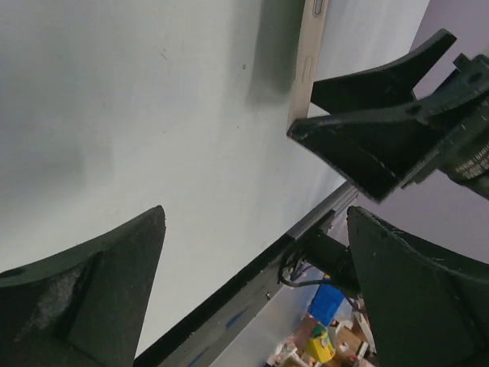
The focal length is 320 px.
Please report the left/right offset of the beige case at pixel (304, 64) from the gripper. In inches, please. 1.3 inches to the right, more or less.
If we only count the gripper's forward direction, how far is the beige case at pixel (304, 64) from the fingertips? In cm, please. About 10.5 centimeters.
